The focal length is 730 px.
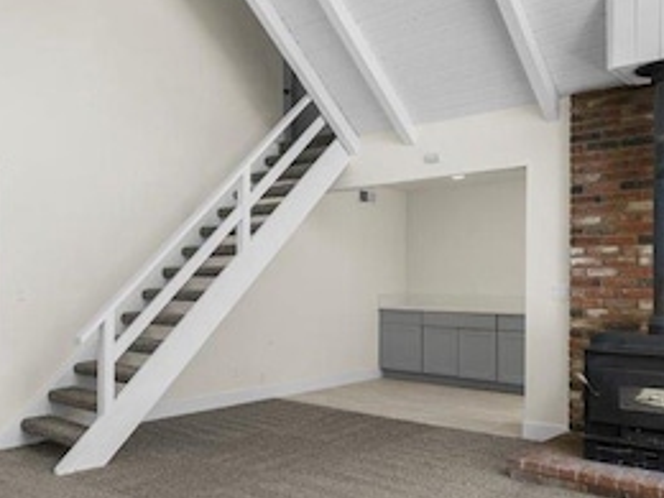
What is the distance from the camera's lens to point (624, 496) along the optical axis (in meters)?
4.48

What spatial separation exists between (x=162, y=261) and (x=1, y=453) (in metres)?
1.93

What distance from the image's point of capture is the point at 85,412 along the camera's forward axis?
16.6 feet

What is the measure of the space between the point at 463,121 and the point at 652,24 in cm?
187

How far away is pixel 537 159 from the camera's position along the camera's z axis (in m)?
6.04

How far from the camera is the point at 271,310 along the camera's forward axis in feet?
24.8

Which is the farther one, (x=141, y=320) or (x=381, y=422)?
(x=381, y=422)

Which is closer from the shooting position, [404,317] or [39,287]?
[39,287]

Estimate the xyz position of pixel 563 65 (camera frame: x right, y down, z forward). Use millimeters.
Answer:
(1593, -1303, 5568)

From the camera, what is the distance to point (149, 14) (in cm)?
620

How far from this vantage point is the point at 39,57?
5355mm

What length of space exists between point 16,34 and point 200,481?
11.5ft

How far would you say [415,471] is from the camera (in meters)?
5.01

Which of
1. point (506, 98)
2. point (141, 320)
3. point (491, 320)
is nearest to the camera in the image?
point (141, 320)

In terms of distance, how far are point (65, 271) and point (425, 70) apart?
3.27 meters

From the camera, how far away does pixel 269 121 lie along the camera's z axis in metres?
7.45

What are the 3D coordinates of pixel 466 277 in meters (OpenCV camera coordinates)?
(1.55, 0.35, 9.22)

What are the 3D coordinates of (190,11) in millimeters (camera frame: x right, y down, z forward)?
(-1313, -2158, 6595)

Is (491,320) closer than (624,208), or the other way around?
(624,208)

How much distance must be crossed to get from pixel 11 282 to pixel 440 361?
5.14 metres

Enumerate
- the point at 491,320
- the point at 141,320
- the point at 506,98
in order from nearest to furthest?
the point at 141,320 < the point at 506,98 < the point at 491,320

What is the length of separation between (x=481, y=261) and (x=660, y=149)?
14.0 feet

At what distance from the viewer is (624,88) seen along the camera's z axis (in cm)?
569
